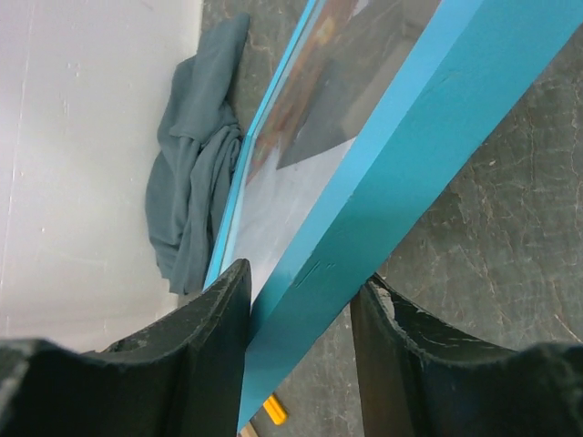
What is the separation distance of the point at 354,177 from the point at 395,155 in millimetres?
12

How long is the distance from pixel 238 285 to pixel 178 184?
46.7 cm

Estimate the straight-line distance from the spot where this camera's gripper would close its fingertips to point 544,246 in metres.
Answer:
0.27

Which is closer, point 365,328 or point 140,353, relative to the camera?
point 140,353

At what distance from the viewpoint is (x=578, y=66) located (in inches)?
12.46

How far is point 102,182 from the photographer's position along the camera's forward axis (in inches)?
23.50

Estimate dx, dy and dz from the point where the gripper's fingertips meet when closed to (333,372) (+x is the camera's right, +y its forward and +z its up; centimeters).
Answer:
(4.5, 29.9, -15.8)

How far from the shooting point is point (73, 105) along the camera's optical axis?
564 millimetres

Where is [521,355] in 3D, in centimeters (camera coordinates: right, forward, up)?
(2.2, 3.6, -1.3)

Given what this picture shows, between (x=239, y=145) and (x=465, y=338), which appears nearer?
(x=465, y=338)

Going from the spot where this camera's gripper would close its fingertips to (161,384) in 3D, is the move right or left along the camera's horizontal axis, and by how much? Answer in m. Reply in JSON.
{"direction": "left", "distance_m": 0.022}

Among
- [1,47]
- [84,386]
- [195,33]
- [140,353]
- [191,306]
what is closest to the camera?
[84,386]

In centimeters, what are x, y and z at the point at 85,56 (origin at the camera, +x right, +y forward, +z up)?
(-29.7, 57.5, 23.3)

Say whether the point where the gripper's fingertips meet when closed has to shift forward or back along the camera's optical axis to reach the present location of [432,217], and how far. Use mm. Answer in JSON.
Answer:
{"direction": "forward", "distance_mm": 239}

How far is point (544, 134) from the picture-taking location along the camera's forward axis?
329 mm

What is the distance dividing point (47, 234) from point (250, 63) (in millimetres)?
373

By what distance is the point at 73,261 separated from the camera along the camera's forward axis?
569 mm

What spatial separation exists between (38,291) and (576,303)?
61.4cm

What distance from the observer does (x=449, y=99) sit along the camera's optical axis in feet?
0.28

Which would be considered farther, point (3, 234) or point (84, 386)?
point (3, 234)

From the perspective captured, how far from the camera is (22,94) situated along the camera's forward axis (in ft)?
1.71

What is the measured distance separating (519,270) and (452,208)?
81 mm

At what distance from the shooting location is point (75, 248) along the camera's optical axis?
570 millimetres

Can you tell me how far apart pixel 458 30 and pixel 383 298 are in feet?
0.21

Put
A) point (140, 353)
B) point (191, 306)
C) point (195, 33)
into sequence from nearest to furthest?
1. point (140, 353)
2. point (191, 306)
3. point (195, 33)

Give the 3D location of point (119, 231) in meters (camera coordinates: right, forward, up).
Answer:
(-0.265, 0.616, -0.020)

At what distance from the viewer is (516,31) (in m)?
0.08
